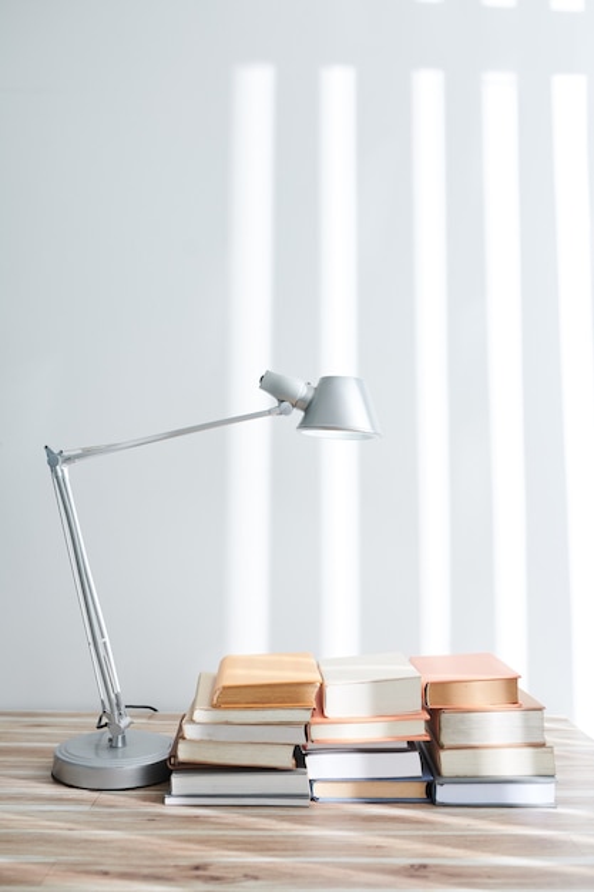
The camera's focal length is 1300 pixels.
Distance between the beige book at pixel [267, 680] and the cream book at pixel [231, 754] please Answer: That's roughly 0.12 meters.
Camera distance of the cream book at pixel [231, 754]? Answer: Close to 1.86 meters.
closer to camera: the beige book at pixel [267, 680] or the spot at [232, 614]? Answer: It looks like the beige book at pixel [267, 680] is nearer.
